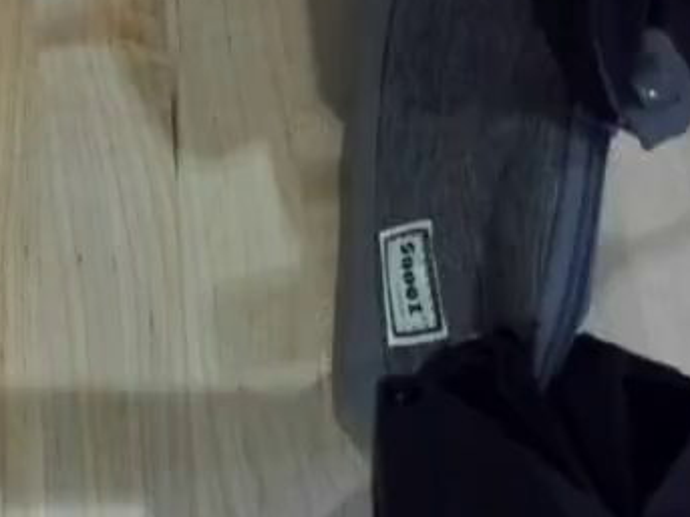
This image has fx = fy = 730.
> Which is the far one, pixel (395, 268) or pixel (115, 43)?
Pixel (115, 43) is further away.
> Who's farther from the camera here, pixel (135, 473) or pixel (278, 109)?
Pixel (278, 109) is farther.
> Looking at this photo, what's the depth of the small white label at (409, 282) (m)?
It's roughly 0.228 metres from the lens.
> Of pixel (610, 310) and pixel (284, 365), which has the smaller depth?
Pixel (284, 365), it seems.
